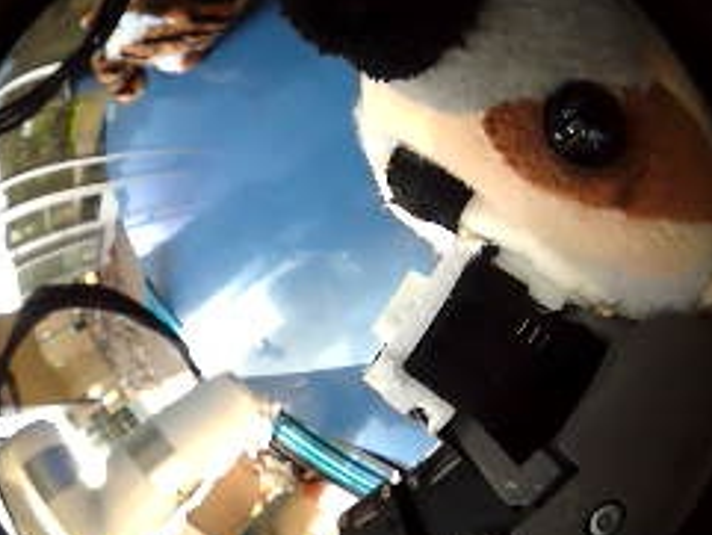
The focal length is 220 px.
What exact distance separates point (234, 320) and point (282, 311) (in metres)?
0.052

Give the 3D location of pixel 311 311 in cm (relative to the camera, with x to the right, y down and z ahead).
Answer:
(-2.3, 2.3, 11.6)

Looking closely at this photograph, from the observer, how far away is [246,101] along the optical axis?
96mm

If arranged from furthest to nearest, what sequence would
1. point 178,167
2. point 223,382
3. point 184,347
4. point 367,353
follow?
point 184,347
point 223,382
point 178,167
point 367,353

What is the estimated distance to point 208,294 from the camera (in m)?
0.153

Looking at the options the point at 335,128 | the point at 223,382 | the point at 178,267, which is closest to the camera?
the point at 335,128

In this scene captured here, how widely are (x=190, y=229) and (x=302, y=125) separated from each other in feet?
0.380

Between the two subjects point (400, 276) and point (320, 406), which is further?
point (320, 406)

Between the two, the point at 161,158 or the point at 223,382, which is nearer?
the point at 161,158

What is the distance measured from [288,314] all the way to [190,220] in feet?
0.341

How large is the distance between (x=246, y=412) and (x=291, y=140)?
0.912 ft

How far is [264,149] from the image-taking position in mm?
100

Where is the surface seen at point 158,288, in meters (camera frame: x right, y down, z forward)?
(-0.227, 0.019, 0.201)

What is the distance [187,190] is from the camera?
0.132 metres

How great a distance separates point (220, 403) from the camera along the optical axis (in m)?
0.200

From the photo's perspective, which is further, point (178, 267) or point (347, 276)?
point (178, 267)

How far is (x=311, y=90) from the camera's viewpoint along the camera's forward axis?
0.083 meters

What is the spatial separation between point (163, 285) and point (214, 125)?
0.178m

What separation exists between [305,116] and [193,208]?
105 millimetres

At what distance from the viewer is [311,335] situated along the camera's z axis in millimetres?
121

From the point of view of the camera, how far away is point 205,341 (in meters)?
0.182

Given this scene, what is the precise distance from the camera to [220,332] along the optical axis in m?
0.163

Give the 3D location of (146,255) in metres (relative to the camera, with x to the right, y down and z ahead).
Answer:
(-0.240, -0.020, 0.196)
